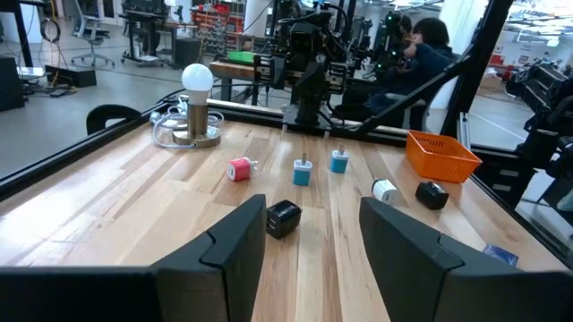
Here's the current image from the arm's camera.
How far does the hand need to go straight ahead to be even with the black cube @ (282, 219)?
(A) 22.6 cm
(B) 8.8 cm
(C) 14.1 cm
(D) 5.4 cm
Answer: A
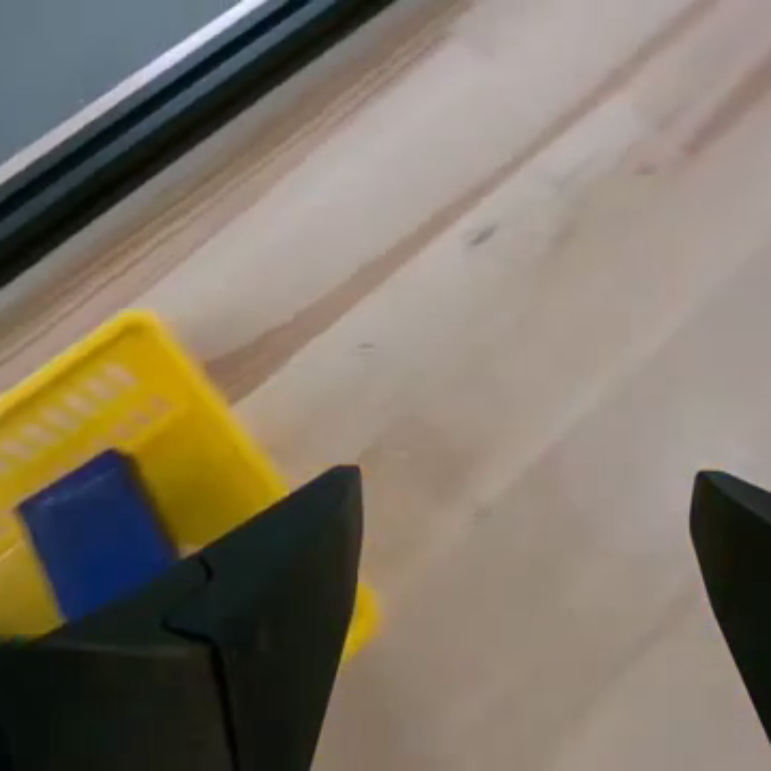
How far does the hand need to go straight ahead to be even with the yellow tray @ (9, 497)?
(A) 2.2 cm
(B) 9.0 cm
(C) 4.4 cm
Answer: B
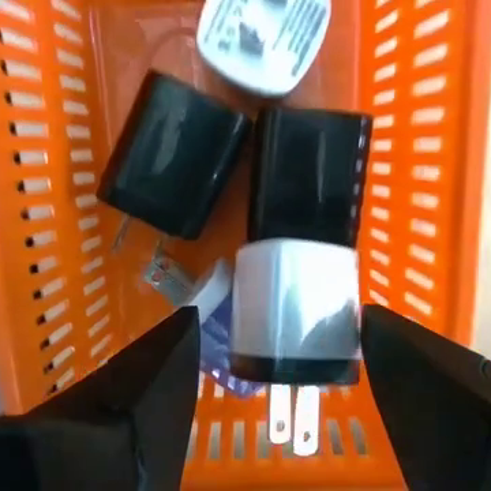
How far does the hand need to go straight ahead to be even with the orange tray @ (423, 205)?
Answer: 1.6 cm
